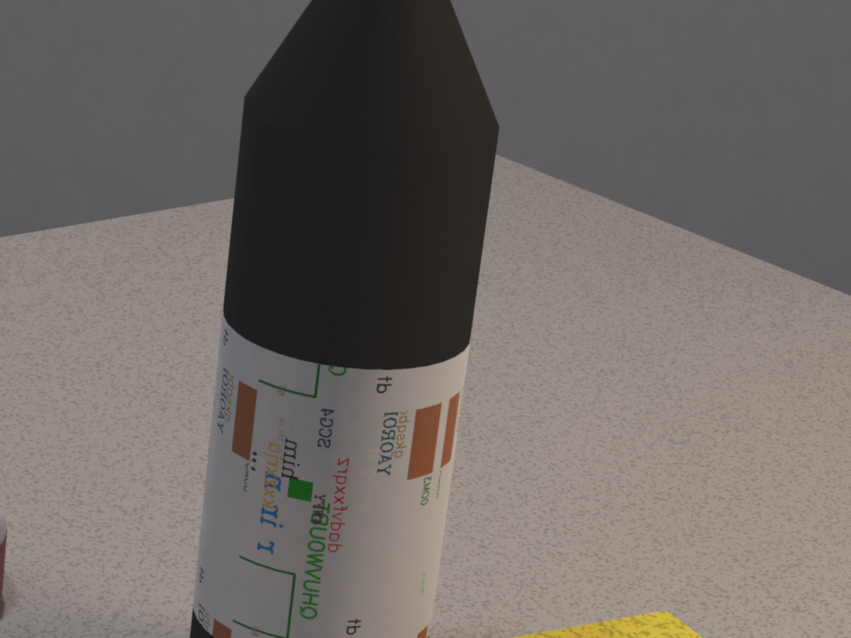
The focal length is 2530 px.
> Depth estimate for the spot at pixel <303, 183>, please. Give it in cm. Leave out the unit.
83
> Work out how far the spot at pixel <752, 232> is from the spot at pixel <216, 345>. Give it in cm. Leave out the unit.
231
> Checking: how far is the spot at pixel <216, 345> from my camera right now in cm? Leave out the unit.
128
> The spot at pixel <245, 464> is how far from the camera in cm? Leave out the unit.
88
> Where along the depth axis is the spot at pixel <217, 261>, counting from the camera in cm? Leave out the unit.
140
